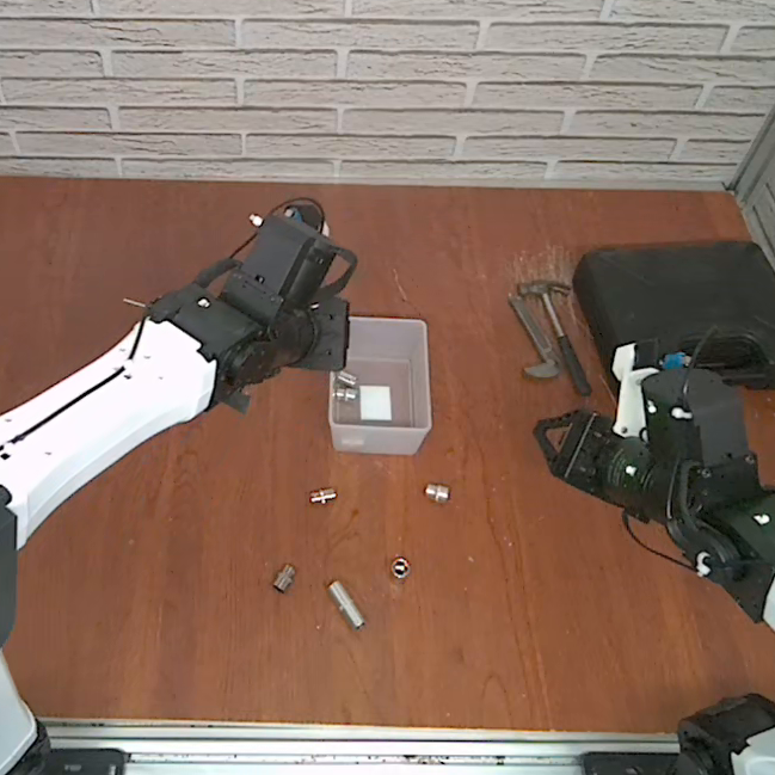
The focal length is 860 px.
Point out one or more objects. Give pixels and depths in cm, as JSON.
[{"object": "long silver socket", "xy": [340, 596], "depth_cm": 86.0}, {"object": "grey pipe wrench", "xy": [543, 368], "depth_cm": 103.9}]
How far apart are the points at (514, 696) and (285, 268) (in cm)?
48.5
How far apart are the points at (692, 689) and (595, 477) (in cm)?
26.8
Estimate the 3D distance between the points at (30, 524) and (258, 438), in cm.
51.1
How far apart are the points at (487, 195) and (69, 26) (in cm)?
60.9
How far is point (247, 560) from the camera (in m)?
0.898
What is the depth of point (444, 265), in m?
1.149
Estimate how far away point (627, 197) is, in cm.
123.1
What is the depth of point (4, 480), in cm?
47.2
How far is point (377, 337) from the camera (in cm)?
98.8
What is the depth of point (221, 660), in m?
0.830
